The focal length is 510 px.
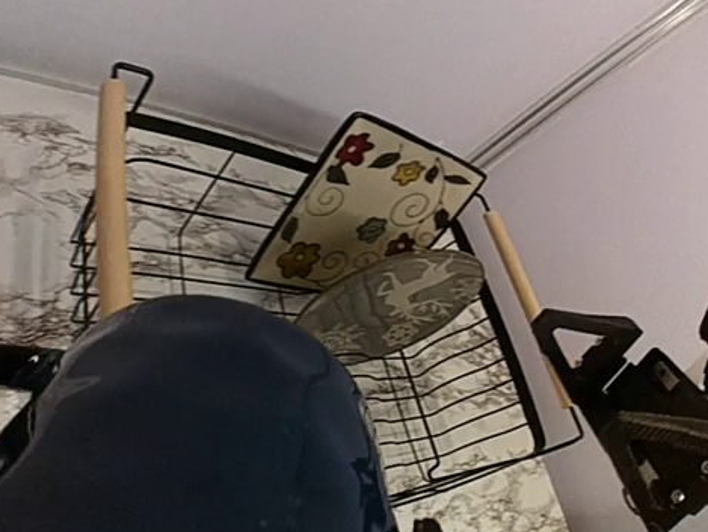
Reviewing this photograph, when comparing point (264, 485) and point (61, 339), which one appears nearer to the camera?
point (264, 485)

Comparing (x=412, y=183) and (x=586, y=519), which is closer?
(x=412, y=183)

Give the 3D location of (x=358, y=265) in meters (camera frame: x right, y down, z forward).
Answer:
(0.005, -0.001, 0.595)

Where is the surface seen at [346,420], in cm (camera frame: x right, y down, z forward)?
(-0.1, 2.7, 8.6)

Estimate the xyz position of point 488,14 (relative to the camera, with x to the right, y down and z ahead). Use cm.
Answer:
(18.2, -35.1, 63.4)

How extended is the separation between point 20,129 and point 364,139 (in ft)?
1.180

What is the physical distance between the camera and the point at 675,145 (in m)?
0.691

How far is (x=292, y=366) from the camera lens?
0.292 feet

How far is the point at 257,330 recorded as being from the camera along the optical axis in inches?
3.71

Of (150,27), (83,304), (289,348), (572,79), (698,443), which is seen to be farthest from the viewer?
(572,79)

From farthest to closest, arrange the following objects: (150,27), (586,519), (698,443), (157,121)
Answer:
(586,519) → (150,27) → (157,121) → (698,443)

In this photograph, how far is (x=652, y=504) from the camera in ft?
0.637

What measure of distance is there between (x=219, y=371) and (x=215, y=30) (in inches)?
22.34

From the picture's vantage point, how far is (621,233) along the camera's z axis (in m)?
0.754

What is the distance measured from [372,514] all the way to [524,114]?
907 millimetres

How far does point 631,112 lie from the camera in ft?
2.452

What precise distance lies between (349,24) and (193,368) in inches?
23.92

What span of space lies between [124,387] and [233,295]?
46.6 cm

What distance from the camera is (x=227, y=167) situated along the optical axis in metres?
0.626

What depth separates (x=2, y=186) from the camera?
1.320 feet

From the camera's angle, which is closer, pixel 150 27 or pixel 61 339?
pixel 61 339

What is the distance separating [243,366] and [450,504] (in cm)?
58.1

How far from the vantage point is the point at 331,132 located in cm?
77.3
